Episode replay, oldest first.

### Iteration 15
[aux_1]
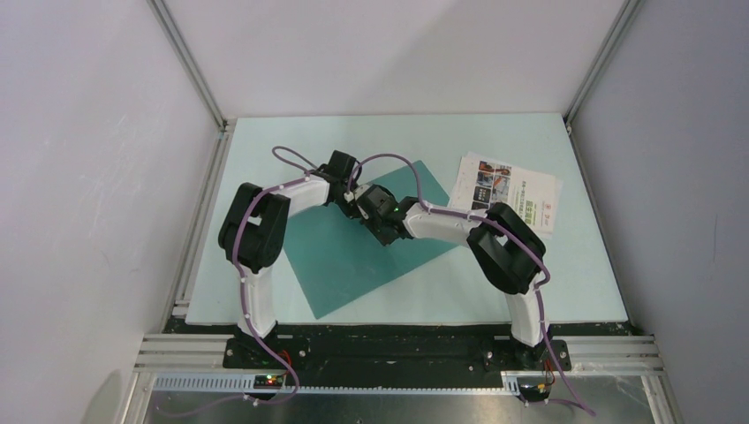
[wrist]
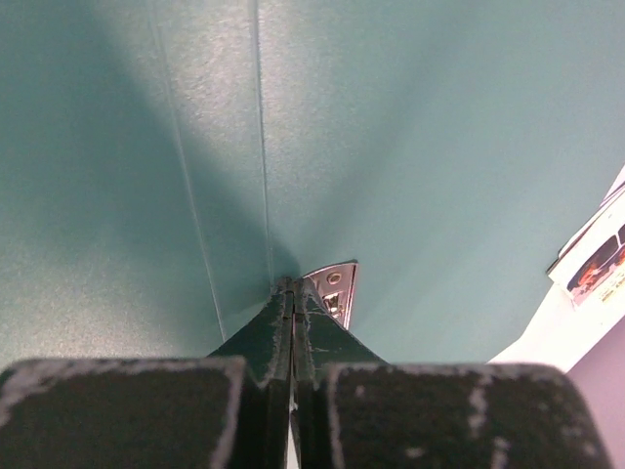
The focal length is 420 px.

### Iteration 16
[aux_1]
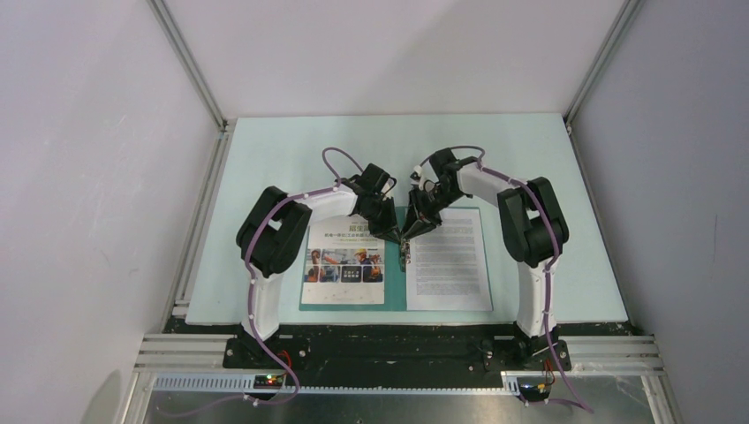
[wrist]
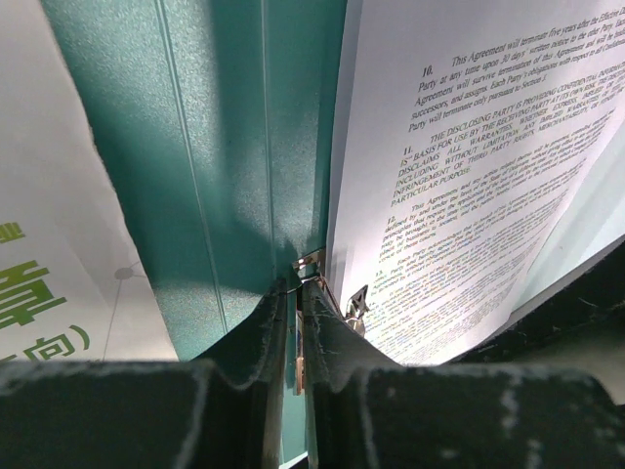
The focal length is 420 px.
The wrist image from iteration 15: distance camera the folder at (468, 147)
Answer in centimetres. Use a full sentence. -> The folder at (468, 147) lies at roughly 15.9 centimetres from the camera.
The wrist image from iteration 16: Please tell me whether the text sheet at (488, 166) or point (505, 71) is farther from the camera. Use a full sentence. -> Between the text sheet at (488, 166) and point (505, 71), the object deeper in the scene is the text sheet at (488, 166).
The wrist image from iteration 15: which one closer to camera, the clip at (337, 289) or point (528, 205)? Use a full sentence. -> In the depth comparison of the clip at (337, 289) and point (528, 205), the closer one is the clip at (337, 289).
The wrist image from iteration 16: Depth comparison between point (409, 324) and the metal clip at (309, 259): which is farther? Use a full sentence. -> From the camera's viewpoint, the farther of point (409, 324) and the metal clip at (309, 259) is point (409, 324).
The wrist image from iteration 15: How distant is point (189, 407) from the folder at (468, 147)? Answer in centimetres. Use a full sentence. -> The real-world distance between the folder at (468, 147) and point (189, 407) is approximately 15.2 centimetres.
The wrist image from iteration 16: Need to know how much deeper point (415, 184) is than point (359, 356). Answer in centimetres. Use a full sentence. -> The distance from the camera to point (415, 184) exceeds that to point (359, 356) by 7.1 centimetres.
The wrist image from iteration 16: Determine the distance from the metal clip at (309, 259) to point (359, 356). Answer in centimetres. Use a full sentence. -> The distance of the metal clip at (309, 259) from point (359, 356) is about 6.9 centimetres.
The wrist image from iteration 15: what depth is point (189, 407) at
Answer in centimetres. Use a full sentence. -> The camera is separated from point (189, 407) by 3.1 centimetres.
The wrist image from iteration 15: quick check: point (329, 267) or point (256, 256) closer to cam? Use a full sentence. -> Comparing how far point (329, 267) and point (256, 256) are from the camera, the nearer is point (256, 256).
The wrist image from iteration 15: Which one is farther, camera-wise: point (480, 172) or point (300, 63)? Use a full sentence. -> Of point (480, 172) and point (300, 63), the one sitting further away is point (480, 172).
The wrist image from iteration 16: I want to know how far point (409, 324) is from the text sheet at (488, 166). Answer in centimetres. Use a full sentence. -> The real-world distance between point (409, 324) and the text sheet at (488, 166) is approximately 9.8 centimetres.
